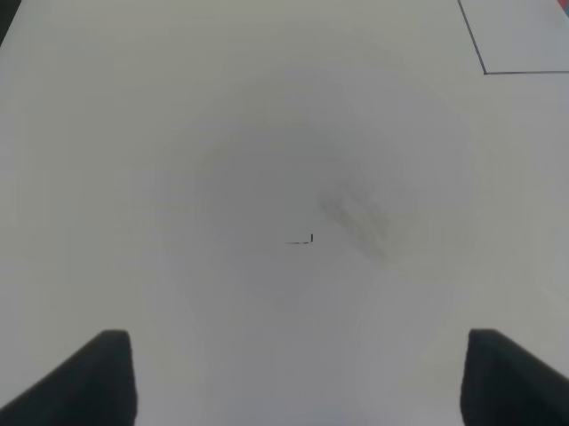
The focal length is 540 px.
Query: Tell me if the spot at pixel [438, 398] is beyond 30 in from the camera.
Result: no
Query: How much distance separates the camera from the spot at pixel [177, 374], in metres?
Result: 0.337 m
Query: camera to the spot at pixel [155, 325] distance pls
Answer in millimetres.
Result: 355 mm
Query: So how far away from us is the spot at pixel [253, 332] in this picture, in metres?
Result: 0.351 m
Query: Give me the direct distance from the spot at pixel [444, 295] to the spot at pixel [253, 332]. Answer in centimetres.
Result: 12.9 cm
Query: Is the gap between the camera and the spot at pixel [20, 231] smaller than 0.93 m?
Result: yes
